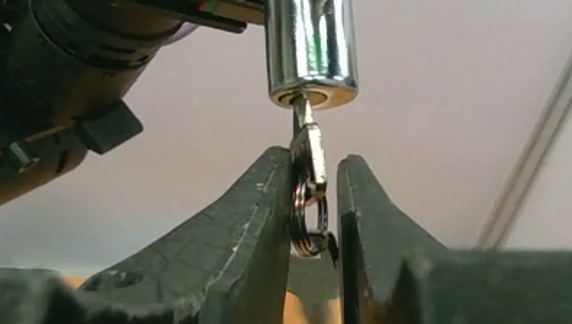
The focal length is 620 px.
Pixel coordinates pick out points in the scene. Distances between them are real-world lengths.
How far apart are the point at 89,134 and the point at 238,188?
19.2cm

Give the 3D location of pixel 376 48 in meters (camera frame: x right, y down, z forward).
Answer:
(0.114, -0.141, 0.760)

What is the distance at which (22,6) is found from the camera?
263mm

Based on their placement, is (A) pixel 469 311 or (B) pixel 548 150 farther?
(B) pixel 548 150

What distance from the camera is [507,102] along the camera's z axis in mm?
866

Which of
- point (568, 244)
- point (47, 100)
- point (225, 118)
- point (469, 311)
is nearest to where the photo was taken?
point (469, 311)

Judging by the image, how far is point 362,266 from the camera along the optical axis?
82 mm

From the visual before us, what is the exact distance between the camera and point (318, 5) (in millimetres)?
138

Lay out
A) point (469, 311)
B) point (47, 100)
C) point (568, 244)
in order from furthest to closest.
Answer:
point (568, 244), point (47, 100), point (469, 311)

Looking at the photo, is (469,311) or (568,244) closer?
(469,311)

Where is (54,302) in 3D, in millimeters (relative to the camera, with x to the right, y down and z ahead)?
(-13, 8, 36)

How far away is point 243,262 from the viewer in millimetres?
85

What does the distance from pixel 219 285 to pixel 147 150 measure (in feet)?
2.27

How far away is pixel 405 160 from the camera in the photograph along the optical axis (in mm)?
868

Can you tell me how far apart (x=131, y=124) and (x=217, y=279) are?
0.24 metres

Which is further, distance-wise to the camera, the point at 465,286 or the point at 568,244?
the point at 568,244

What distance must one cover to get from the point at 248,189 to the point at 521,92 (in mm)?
829

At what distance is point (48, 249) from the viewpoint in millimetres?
783

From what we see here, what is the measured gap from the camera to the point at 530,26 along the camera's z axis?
0.81 metres

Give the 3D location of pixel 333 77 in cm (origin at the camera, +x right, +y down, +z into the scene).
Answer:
(1.1, -1.9, 13.6)

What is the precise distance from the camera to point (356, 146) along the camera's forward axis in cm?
83.0

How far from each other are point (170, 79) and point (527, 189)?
0.57m

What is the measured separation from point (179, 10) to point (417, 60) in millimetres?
625
